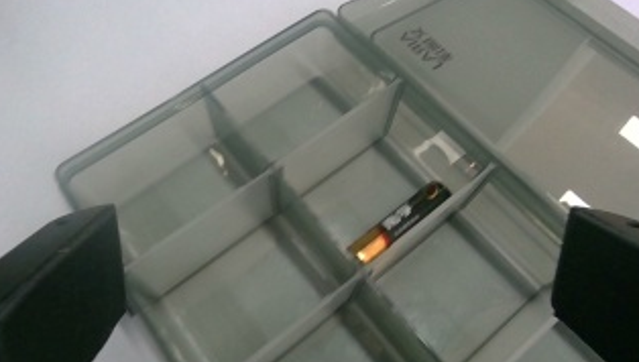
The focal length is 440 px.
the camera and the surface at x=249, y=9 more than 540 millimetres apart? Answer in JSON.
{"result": false}
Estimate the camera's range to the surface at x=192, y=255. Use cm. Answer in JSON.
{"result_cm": 16.6}
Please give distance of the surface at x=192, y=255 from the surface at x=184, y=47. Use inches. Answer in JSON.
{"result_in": 4.8}
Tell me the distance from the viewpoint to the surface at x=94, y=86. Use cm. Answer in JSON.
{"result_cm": 22.1}
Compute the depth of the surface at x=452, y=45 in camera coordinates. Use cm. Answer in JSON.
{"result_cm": 23.4}
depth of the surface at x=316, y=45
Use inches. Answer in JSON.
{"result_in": 9.2}
